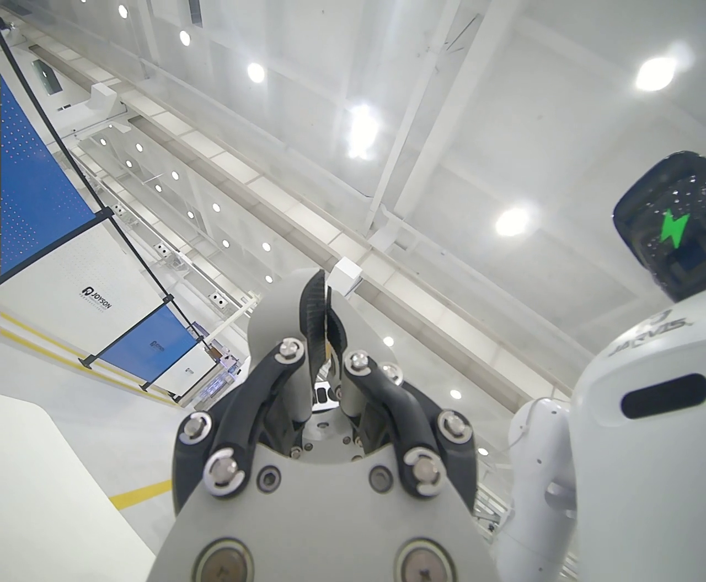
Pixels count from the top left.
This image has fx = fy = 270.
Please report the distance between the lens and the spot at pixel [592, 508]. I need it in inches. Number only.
7.7
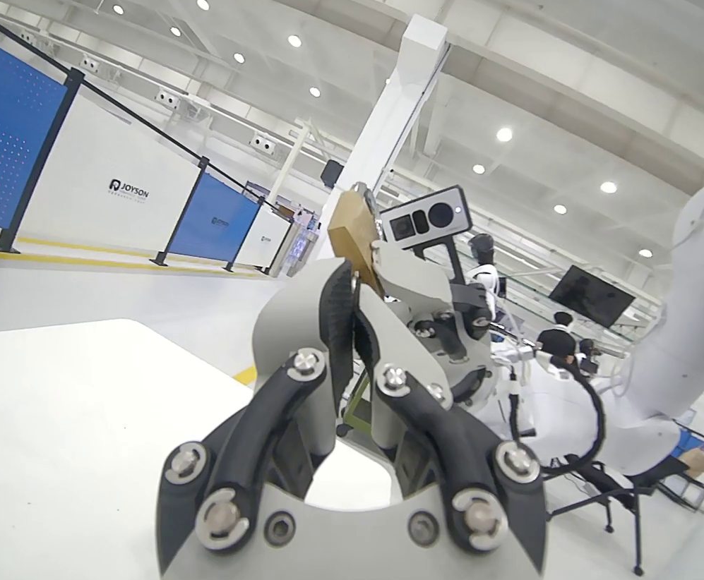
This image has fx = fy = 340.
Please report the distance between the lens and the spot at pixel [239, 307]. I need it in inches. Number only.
135.0
